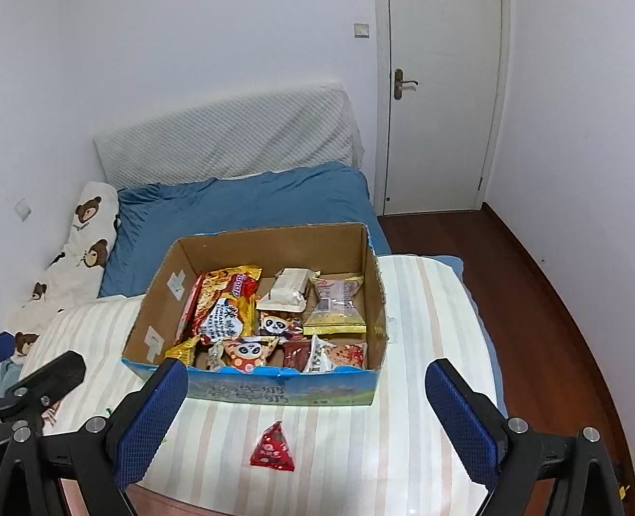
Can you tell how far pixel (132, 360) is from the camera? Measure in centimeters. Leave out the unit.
34
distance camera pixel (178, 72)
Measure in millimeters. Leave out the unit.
1286
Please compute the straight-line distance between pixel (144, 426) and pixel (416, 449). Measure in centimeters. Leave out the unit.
35
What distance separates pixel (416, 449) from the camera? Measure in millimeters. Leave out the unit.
305
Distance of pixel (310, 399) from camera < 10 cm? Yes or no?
No
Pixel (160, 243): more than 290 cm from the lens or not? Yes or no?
No
